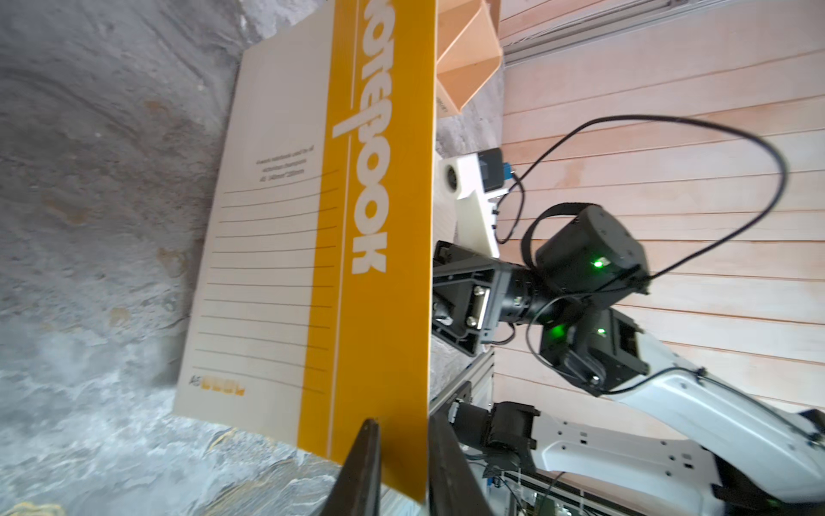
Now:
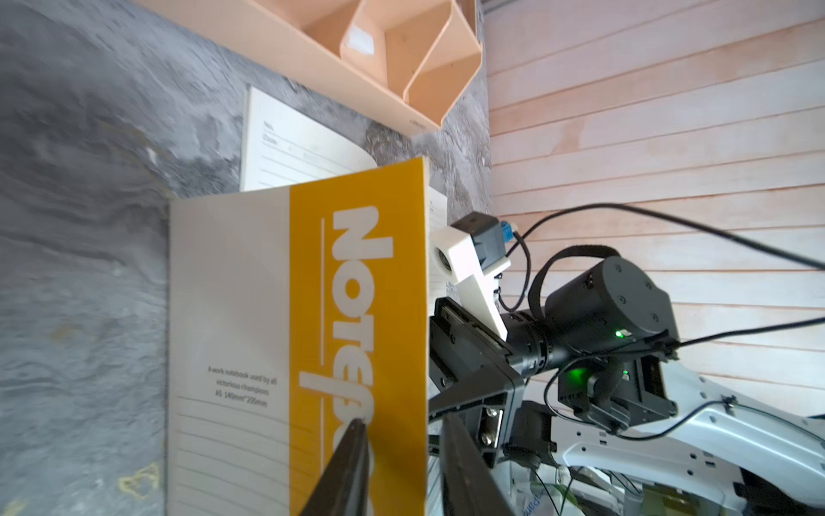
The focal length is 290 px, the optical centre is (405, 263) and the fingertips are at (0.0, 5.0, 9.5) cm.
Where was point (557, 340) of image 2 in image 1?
[544, 285]
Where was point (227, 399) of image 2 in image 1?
[269, 181]
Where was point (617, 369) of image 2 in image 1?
[595, 314]
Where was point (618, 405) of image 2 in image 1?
[594, 358]
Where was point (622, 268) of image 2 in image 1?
[604, 215]
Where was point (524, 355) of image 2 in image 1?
[511, 293]
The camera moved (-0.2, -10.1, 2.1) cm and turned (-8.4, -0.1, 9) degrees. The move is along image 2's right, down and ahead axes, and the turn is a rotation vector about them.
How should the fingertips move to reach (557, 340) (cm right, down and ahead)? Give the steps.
Same point in image 1: (544, 285)
Lens distortion: small
Without the rotation = (544, 285) rotated by (8.4, 0.1, -9) degrees = (544, 220)
Shift in y = 220 - 340 = -120 px
Pixels from centre = 220 - 263 = -43 px
Depth = (focal length * move down - pixels from centre * move ahead) / shift = (290 * (-10.1) - (-43) * 2.1) / (-120) = (-2929 - (-90.3)) / (-120) = -2838.7 / (-120) = 23.7 cm
Right of the camera ≈ 12.5 cm
Down from the camera ≈ 5.9 cm
From the fingertips = (right, down, depth) - fingertips = (12.5, 5.9, 23.7) - (0.0, 5.0, 9.5) = (12.5, 0.9, 14.2) cm
If I closed now, would that point be between the fingertips? no
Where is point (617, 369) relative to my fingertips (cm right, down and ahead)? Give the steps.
Same point in image 1: (595, 314)
Lens distortion: small
Without the rotation = (595, 314) rotated by (8.4, 0.1, -9) degrees = (597, 241)
Shift in y = 241 - 369 = -128 px
Pixels from centre = 241 - 263 = -22 px
Depth = (focal length * move down - pixels from centre * move ahead) / shift = (290 * (-10.1) - (-22) * 2.1) / (-128) = (-2929 - (-46.2)) / (-128) = -2882.8 / (-128) = 22.5 cm
Right of the camera ≈ 16.6 cm
Down from the camera ≈ 7.7 cm
From the fingertips = (right, down, depth) - fingertips = (16.6, 7.7, 22.5) - (0.0, 5.0, 9.5) = (16.6, 2.7, 13.0) cm
If I closed now, would that point be between the fingertips? no
